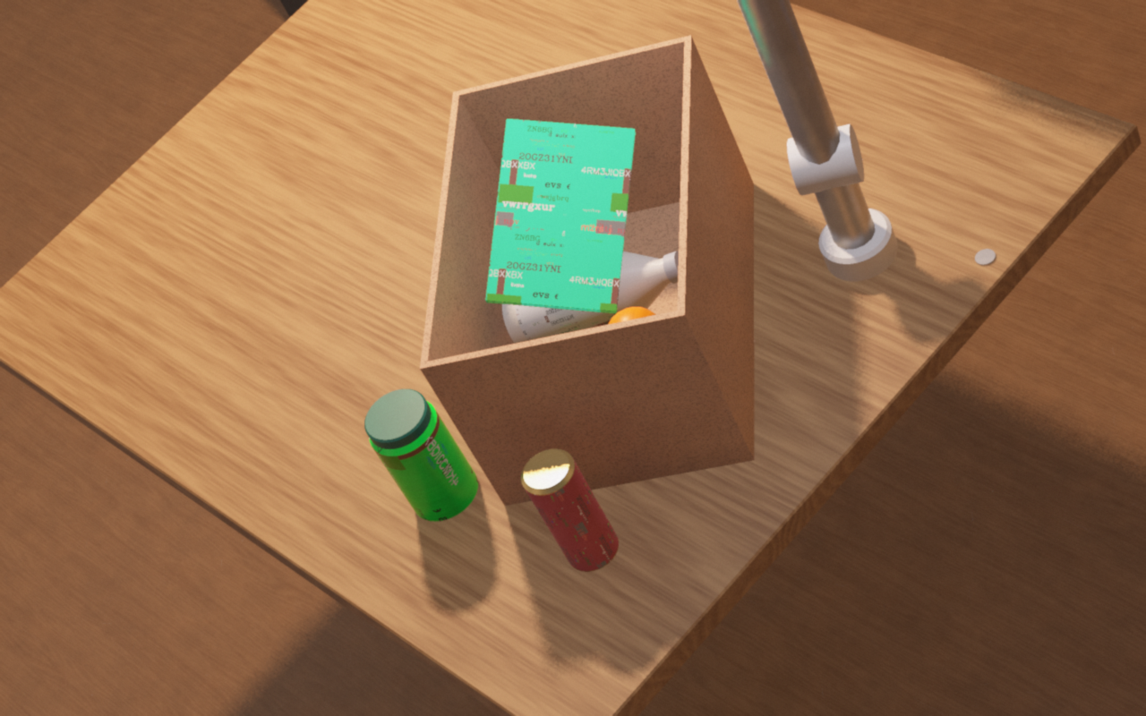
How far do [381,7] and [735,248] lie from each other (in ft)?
2.582

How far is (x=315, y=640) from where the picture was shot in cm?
336.0

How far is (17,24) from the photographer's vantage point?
4676 mm

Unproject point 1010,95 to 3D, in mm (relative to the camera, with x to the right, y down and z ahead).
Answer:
(461, -277, 2474)

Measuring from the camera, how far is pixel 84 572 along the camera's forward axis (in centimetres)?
361.2

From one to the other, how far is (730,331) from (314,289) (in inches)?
23.13

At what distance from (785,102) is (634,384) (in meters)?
0.302

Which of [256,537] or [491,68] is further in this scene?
[491,68]

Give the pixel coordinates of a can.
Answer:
(569, 509)

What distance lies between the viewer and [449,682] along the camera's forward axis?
3.225 meters

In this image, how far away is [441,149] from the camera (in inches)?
107.99

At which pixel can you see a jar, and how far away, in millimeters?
(421, 455), 2287 millimeters

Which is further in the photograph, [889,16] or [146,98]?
[146,98]

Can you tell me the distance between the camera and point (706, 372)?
218.0 cm

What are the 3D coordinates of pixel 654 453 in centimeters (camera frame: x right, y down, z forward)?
(7.9, 9.2, 227.4)

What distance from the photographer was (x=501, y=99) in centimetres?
243.9

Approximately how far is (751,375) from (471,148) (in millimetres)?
384

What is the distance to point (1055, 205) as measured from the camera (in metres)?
2.352

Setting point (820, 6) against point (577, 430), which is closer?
point (577, 430)
